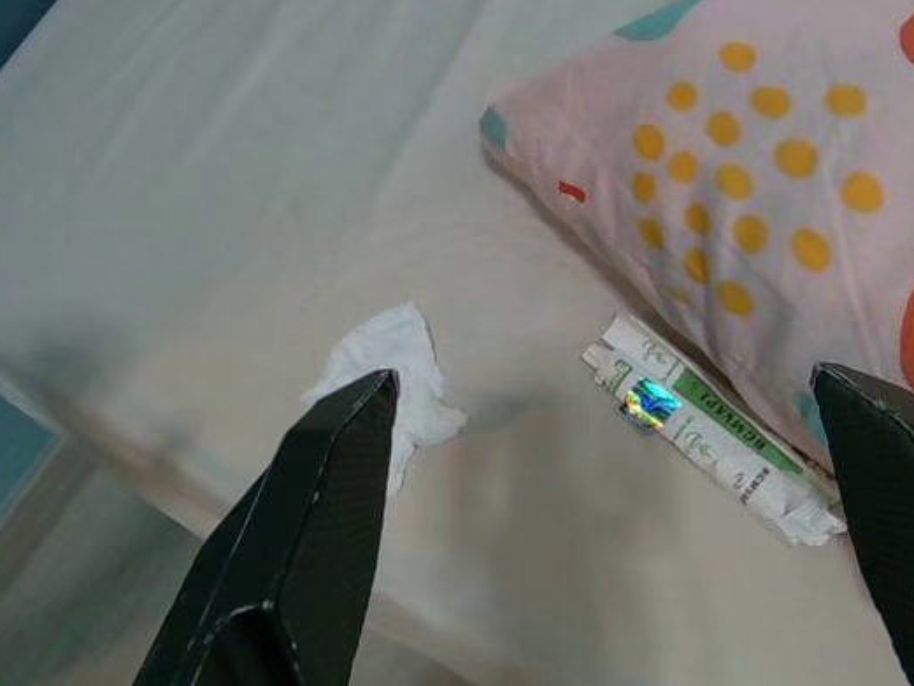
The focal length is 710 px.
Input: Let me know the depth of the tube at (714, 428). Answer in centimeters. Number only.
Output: 33.0
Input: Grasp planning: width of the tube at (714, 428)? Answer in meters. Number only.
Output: 0.033
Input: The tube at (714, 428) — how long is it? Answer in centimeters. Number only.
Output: 13.9
